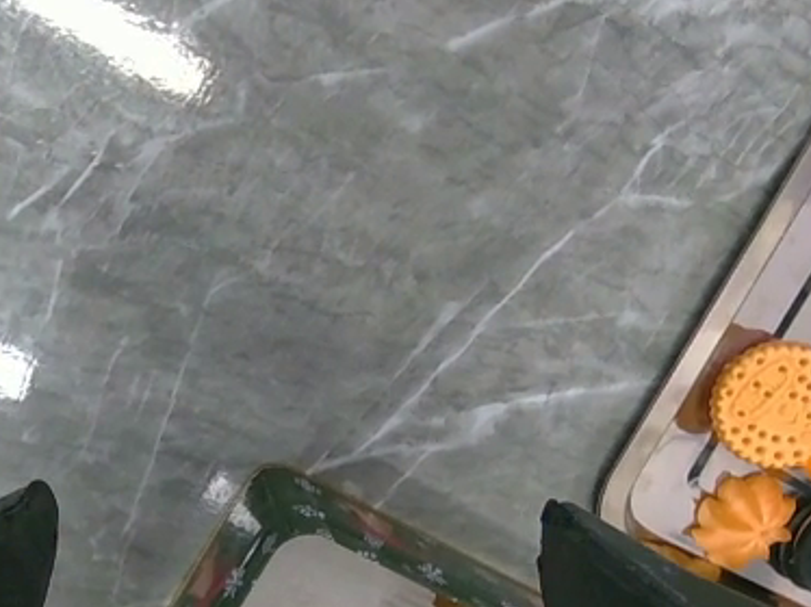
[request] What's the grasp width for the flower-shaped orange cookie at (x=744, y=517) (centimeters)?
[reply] 4.2
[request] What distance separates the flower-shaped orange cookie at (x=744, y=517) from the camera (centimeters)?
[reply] 34.5
